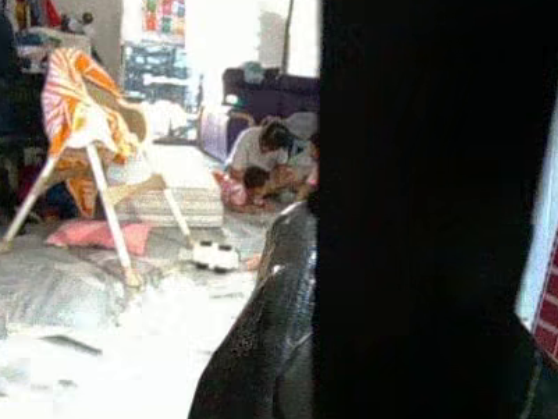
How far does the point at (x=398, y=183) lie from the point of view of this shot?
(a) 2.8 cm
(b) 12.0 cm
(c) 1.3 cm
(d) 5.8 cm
d
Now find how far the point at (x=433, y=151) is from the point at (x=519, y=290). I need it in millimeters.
18 mm
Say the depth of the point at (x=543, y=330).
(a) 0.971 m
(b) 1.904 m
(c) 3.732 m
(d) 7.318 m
a
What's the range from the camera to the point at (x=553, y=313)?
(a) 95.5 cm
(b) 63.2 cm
a
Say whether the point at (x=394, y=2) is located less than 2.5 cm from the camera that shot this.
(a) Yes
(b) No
b
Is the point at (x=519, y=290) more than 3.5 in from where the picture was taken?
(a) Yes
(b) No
b
